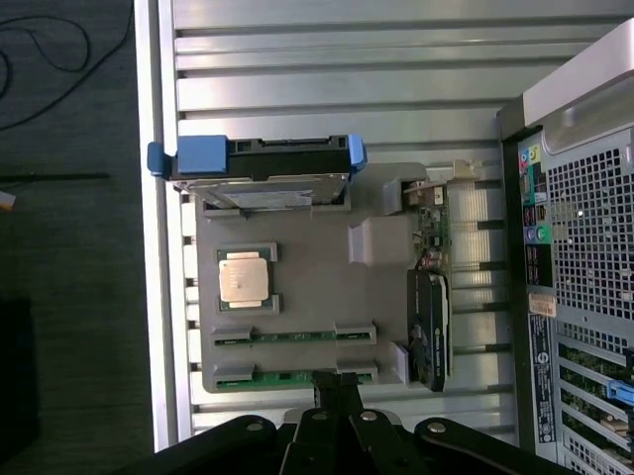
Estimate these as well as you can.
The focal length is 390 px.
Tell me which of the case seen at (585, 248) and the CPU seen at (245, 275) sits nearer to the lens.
the case
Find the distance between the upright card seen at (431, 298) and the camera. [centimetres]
29.0 centimetres
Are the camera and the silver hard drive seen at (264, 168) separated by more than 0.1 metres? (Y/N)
Y
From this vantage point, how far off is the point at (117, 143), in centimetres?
122.0 centimetres
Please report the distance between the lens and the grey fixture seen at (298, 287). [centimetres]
36.1 centimetres
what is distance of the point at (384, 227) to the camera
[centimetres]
22.8 centimetres
